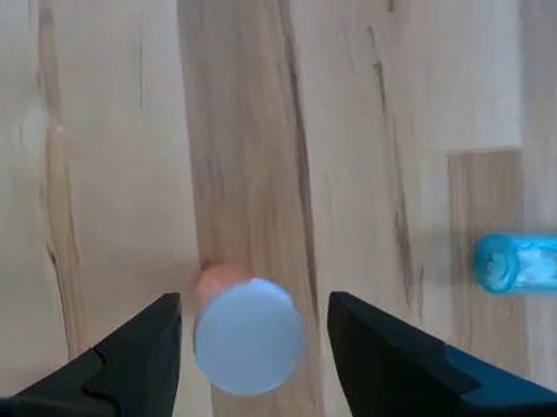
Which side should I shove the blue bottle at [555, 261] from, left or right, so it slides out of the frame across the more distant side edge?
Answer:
right
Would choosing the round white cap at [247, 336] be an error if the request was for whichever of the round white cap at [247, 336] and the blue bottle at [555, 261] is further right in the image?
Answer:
yes
